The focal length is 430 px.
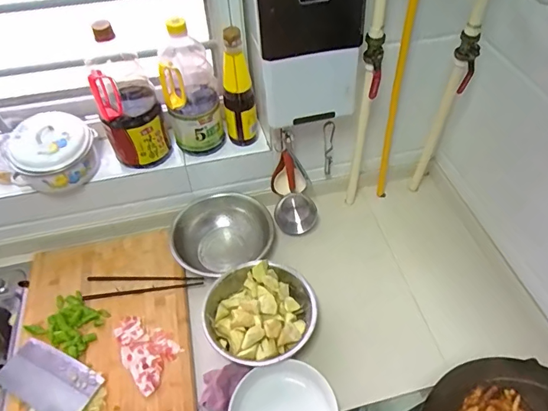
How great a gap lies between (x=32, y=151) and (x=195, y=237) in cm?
37.0

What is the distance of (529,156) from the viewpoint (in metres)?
0.985

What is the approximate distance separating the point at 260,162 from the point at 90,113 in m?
0.448

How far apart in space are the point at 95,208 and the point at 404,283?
78.9 centimetres

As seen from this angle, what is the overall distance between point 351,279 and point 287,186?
322mm

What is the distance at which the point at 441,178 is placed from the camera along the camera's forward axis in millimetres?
1083

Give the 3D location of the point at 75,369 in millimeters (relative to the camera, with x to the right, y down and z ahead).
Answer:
(-365, 303, 810)

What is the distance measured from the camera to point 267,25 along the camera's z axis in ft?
2.296

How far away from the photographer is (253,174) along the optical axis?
1004mm

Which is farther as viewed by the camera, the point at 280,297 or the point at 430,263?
the point at 430,263

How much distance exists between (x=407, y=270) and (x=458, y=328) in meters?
0.184

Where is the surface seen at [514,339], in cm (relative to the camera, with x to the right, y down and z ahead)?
(56.5, 31.5, 99.3)

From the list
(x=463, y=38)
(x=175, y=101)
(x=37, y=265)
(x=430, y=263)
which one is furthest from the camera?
(x=430, y=263)

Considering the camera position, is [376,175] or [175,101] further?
[376,175]

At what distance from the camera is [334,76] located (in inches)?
31.03

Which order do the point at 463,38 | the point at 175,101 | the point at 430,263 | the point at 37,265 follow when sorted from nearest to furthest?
the point at 463,38, the point at 175,101, the point at 37,265, the point at 430,263

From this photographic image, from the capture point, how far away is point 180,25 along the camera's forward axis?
0.768 m

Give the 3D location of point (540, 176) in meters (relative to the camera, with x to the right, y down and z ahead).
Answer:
(0.619, -0.067, 0.982)

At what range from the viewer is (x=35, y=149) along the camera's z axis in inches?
34.46

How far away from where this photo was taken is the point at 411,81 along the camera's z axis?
0.952 m

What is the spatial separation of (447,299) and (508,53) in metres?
0.599

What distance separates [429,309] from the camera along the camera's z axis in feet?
3.617

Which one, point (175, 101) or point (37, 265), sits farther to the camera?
point (37, 265)
